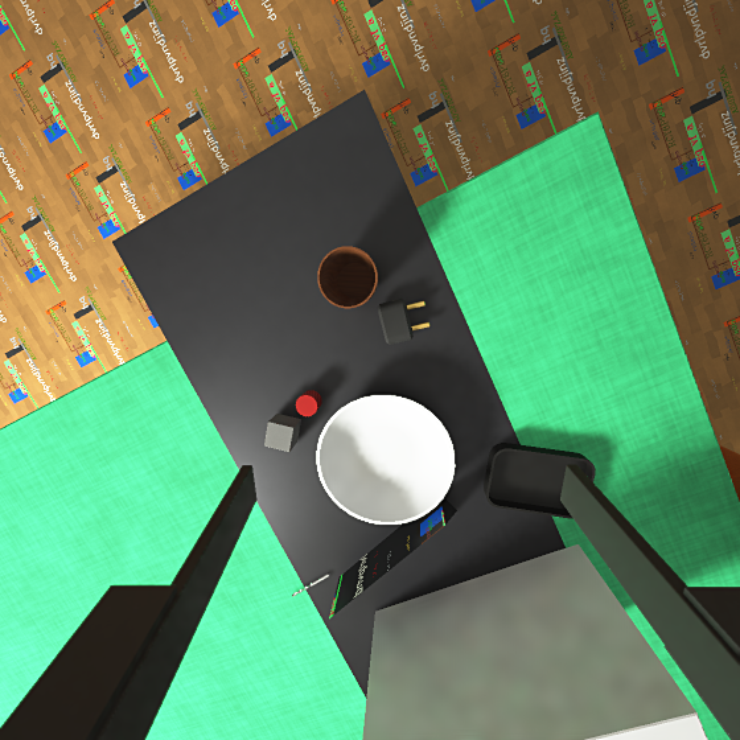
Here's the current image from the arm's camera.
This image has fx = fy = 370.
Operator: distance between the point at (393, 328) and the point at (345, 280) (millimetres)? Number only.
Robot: 62
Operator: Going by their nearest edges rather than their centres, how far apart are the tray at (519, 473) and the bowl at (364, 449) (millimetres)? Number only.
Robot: 38
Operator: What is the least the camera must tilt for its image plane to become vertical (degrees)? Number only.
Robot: 78
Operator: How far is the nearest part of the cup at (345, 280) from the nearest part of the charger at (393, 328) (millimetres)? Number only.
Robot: 11
